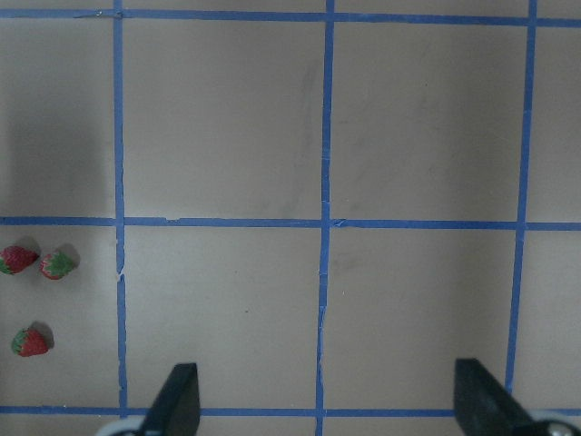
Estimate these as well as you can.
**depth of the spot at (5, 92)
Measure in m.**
0.483m.

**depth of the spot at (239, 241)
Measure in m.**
0.505m.

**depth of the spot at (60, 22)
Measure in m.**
0.477m.

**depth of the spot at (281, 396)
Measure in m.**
0.524m.

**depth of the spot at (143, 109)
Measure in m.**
0.488m.

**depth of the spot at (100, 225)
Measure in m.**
0.500m.

